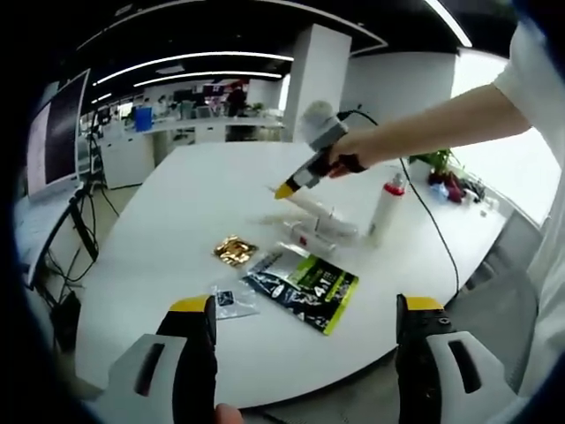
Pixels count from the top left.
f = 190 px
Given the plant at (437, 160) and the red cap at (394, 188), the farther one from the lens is the plant.
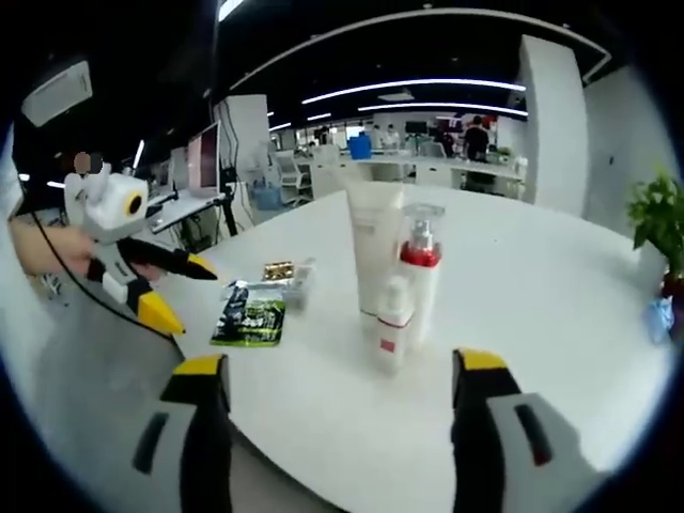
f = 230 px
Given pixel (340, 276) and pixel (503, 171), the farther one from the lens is pixel (503, 171).
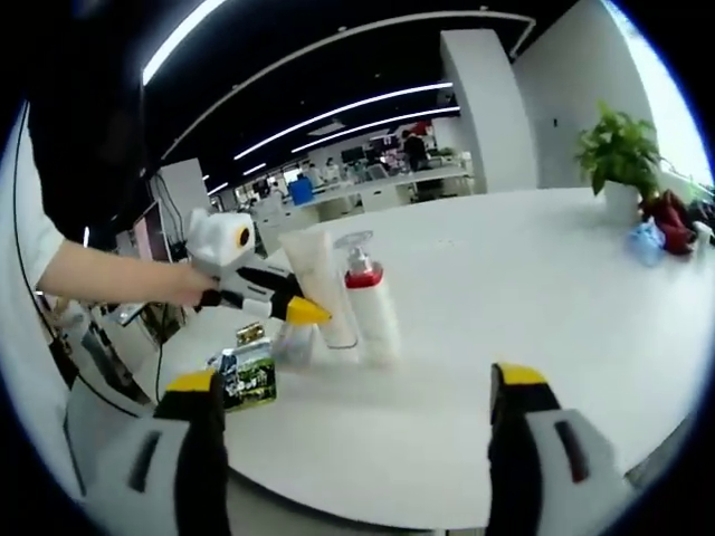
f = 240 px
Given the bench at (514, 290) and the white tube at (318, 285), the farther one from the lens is the bench.
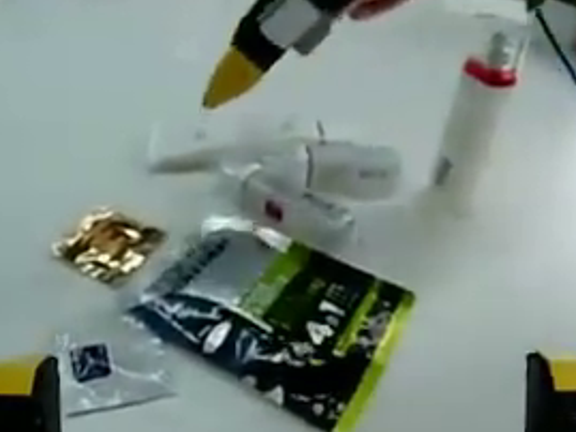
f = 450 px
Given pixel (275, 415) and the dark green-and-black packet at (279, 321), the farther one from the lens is the dark green-and-black packet at (279, 321).
